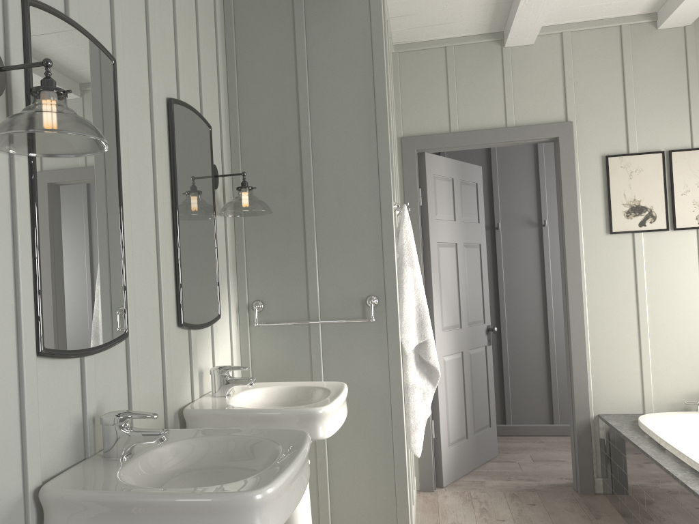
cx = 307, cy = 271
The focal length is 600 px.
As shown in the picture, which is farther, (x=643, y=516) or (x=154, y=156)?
(x=643, y=516)

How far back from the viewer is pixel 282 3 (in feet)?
9.43

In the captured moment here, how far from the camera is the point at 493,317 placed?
492 cm

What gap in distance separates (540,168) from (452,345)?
1.85 metres

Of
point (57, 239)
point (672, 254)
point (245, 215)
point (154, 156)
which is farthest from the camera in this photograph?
point (672, 254)

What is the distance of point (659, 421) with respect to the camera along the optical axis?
319 cm

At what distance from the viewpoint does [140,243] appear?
1.93 metres

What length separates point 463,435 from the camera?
3.98 metres

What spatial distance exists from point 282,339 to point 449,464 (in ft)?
5.44

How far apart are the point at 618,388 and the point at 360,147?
2.14m

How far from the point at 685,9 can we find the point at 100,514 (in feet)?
12.1

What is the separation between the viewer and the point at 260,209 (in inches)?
100

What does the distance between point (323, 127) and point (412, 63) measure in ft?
4.15

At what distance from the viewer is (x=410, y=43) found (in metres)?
3.75

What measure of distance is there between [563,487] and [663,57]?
261cm

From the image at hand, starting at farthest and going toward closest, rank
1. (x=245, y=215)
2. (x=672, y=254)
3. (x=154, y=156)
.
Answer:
(x=672, y=254) → (x=245, y=215) → (x=154, y=156)

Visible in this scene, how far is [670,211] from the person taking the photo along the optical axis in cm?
348

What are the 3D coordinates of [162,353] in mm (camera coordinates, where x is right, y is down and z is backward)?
(-490, 278, -2036)

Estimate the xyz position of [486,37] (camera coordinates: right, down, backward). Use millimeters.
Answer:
(1090, -1421, -3668)

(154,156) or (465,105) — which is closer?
(154,156)

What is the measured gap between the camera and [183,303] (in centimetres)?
220

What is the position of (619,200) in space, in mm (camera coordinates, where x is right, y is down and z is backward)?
(1820, -411, -3516)
